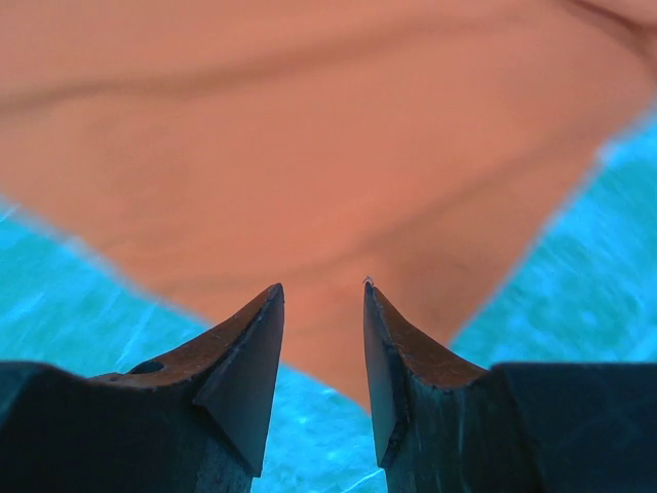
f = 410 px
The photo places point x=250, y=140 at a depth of 8.7 in.
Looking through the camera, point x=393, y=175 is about 9.0 in away.
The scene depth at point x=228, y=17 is 8.0 in.
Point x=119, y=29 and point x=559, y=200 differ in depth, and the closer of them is point x=119, y=29.
